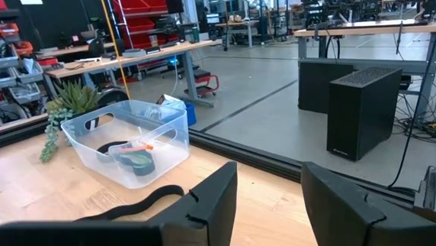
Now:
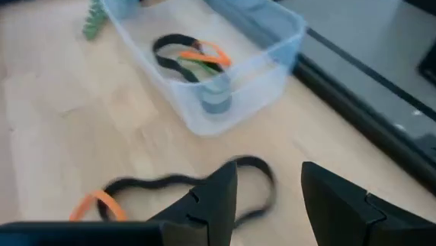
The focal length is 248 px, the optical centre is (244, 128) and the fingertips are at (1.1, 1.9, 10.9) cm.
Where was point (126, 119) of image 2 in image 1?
[79, 196]
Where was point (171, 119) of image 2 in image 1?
[113, 187]
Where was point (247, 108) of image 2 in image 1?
[165, 168]
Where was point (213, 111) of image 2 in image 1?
[142, 174]
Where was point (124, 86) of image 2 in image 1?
[76, 180]
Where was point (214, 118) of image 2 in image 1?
[144, 178]
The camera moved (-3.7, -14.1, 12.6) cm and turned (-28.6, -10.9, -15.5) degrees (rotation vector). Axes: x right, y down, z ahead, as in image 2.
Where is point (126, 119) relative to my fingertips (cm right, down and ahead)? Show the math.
In image 1: (79, 196)
Lens distortion: small
Without the rotation = (79, 196) rotated by (28.6, 10.9, 15.5) degrees = (142, 32)
Shift in y = 32 - 119 = -87 px
Pixels from centre = 32 - 128 = -96 px
Depth = (focal length × move down - pixels from centre × move ahead) / shift = (248 × (-14.1) - (-96) × 12.6) / (-87) = (-3496.8 - (-1209.6)) / (-87) = -2287.2 / (-87) = 26.3 cm
Right of the camera = (x - centre x) × depth / focal length = (126 - 244) × 26.3 / 248 = -12.5 cm
Down from the camera = (y - centre y) × depth / focal length = (119 - 128) × 26.3 / 248 = -1.0 cm
From the fingertips = (right, down, depth) - fingertips = (-12.5, -1.0, 26.3) - (1.1, 1.9, 10.9) = (-13.6, -2.9, 15.4) cm
Would the fingertips close on that exact spot? no
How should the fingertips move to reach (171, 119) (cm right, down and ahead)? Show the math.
In image 1: (113, 187)
Lens distortion: small
Without the rotation = (113, 187) rotated by (28.6, 10.9, 15.5) degrees = (171, 32)
Shift in y = 32 - 119 = -87 px
Pixels from centre = 32 - 128 = -96 px
Depth = (focal length × move down - pixels from centre × move ahead) / shift = (248 × (-14.1) - (-96) × 12.6) / (-87) = (-3496.8 - (-1209.6)) / (-87) = -2287.2 / (-87) = 26.3 cm
Right of the camera = (x - centre x) × depth / focal length = (171 - 244) × 26.3 / 248 = -7.7 cm
Down from the camera = (y - centre y) × depth / focal length = (119 - 128) × 26.3 / 248 = -1.0 cm
From the fingertips = (right, down, depth) - fingertips = (-7.7, -1.0, 26.3) - (1.1, 1.9, 10.9) = (-8.8, -2.9, 15.4) cm
Would the fingertips close on that exact spot? no
